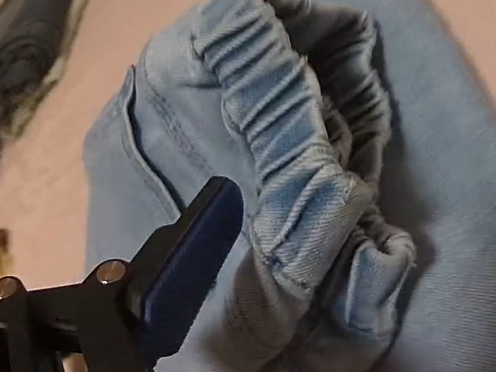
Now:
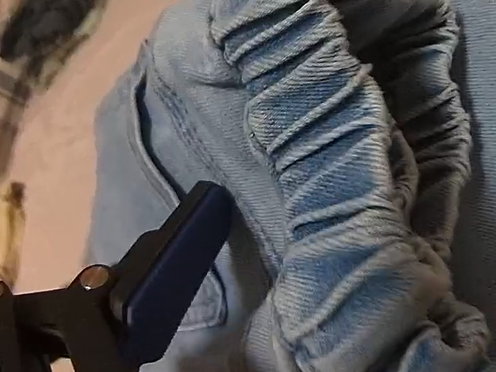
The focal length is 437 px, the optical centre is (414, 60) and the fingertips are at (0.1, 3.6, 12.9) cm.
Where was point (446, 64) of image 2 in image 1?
[367, 58]
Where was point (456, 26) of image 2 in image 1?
[374, 29]
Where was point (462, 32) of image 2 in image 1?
[379, 34]
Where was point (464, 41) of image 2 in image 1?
[381, 40]
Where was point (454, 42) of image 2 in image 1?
[372, 41]
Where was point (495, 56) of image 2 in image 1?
[406, 49]
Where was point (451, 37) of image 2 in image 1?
[370, 38]
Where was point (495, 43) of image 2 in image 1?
[405, 39]
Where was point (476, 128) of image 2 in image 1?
[395, 105]
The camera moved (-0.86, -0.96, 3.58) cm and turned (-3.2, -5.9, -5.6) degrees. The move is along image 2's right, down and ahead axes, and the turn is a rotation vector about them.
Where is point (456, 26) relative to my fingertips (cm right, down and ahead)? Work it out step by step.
Same point in image 1: (374, 29)
Lens distortion: small
Corrected for the turn = (374, 29) rotated by (3.2, 5.9, 5.6) degrees = (423, 3)
Disparity in x = 423 - 456 = -33 px
Pixels from centre = 423 - 414 = 9 px
Depth = (focal length * move right - pixels from centre * move ahead) / disparity = (437 * (-0.86) - 9 * 3.58) / (-33) = (-375.82 - 32.22) / (-33) = -408.04 / (-33) = 12.4 cm
Right of the camera = (x - centre x) * depth / focal length = (456 - 414) * 12.4 / 437 = 1.2 cm
Down from the camera = (y - centre y) * depth / focal length = (26 - 60) * 12.4 / 437 = -1.0 cm
Offset = (right, down, depth) - fingertips = (1.2, -1.0, 12.4) - (0.1, 3.6, 12.9) = (1.1, -4.6, -0.5) cm
Between the fingers? no
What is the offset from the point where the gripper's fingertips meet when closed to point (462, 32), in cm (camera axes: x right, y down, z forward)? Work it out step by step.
Same point in image 1: (379, 34)
Lens distortion: small
Corrected for the turn = (379, 34) rotated by (3.2, 5.9, 5.6) degrees = (428, 8)
Disparity in x = 428 - 462 = -34 px
Pixels from centre = 428 - 414 = 14 px
Depth = (focal length * move right - pixels from centre * move ahead) / disparity = (437 * (-0.86) - 14 * 3.58) / (-34) = (-375.82 - 50.12) / (-34) = -425.94 / (-34) = 12.5 cm
Right of the camera = (x - centre x) * depth / focal length = (462 - 414) * 12.5 / 437 = 1.4 cm
Down from the camera = (y - centre y) * depth / focal length = (32 - 60) * 12.5 / 437 = -0.8 cm
Offset = (right, down, depth) - fingertips = (1.4, -0.8, 12.5) - (0.1, 3.6, 12.9) = (1.3, -4.4, -0.4) cm
Between the fingers? no
